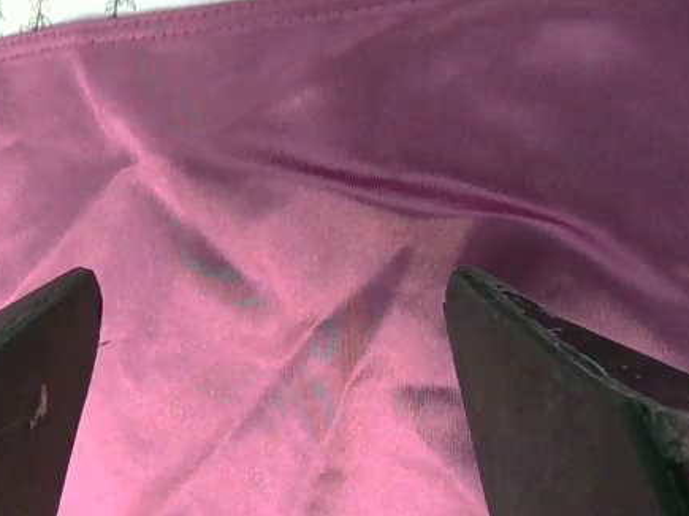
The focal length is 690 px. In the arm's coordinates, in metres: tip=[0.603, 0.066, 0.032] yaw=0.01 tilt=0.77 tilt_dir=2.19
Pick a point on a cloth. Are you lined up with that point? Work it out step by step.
Cloth: at (276, 152)
Where the gripper would land if lowered straight down: (321, 247)
Gap right in the image ≈ -0.012 m
Gap up in the image ≈ 0.023 m
Image right, in the arm's axes = (cos(yaw), sin(yaw)) = (cos(0.01), sin(0.01)) = (1.000, 0.010)
Image up, in the arm's axes = (-sin(yaw), cos(yaw)) = (-0.010, 1.000)
Move = gap right * image right + gap up * image up = -0.012 * (1.000, 0.010) + 0.023 * (-0.010, 1.000) = (-0.012, 0.023) m
Target = tip + move = (0.603, 0.066) + (-0.012, 0.023) = (0.591, 0.089) m
Distance to move = sqrt((-0.012)^2 + 0.023^2) = 0.026 m
Lined up (within 0.02 m)? 0.026 >= 0.02, so no
